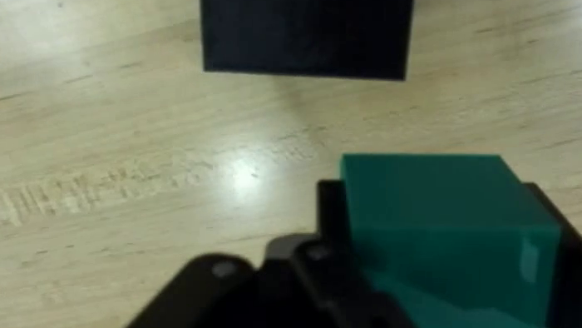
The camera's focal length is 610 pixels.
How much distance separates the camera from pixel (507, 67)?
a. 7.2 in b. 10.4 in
b
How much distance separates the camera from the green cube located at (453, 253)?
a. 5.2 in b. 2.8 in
a
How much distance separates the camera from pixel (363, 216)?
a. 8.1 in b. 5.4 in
b
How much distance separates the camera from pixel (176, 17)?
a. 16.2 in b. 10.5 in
b
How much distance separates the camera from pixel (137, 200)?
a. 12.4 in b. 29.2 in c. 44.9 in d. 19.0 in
a
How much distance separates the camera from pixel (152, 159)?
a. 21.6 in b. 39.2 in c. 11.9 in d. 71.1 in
c
